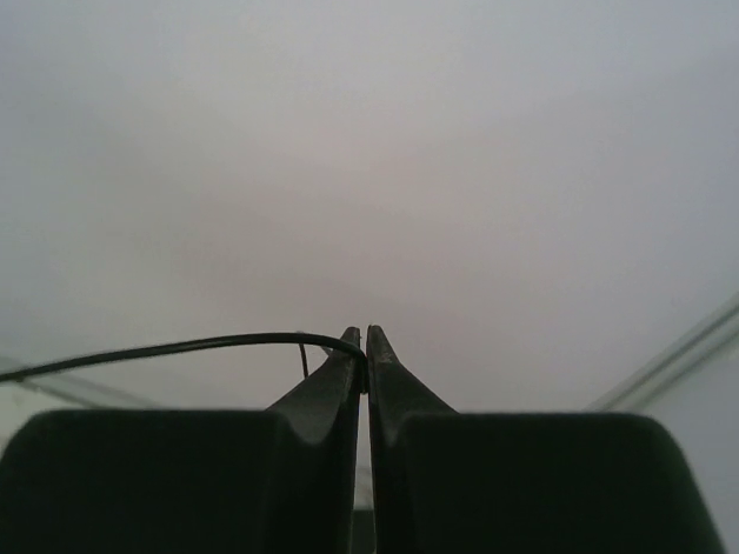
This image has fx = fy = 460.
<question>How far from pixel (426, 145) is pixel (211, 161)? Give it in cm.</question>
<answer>~19.8 centimeters</answer>
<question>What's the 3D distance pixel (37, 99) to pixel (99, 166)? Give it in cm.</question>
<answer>~6.8 centimeters</answer>
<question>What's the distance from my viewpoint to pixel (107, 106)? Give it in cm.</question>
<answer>~39.3 centimeters</answer>
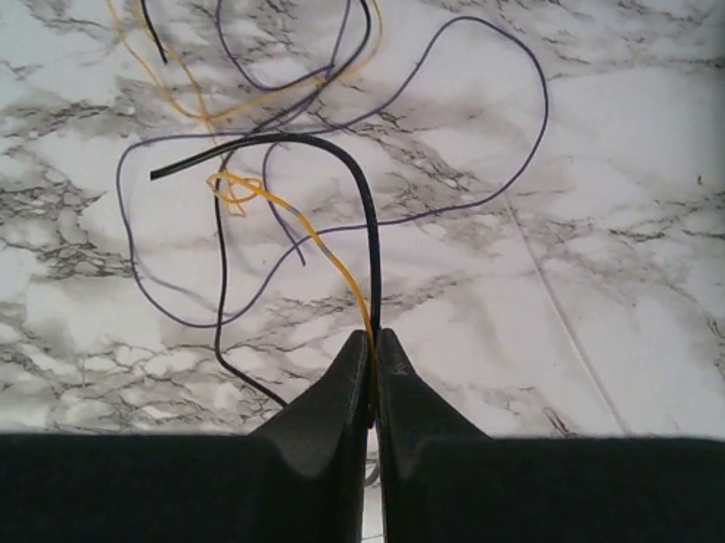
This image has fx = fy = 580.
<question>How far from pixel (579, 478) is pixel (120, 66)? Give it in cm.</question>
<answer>~39.0 centimeters</answer>
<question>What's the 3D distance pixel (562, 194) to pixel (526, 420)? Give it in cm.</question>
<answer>~13.1 centimeters</answer>
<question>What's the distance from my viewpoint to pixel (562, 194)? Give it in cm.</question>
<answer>~32.6 centimeters</answer>
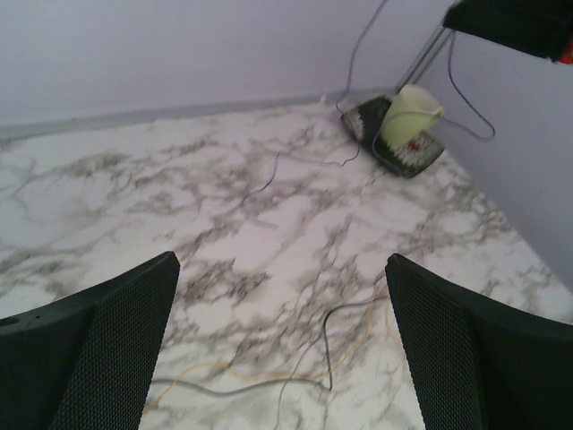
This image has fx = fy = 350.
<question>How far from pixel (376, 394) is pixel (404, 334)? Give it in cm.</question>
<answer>~37.6 centimeters</answer>
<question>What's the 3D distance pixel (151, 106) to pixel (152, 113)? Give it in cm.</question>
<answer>~1.6 centimeters</answer>
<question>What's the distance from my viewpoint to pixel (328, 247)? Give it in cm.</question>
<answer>~55.3 centimeters</answer>
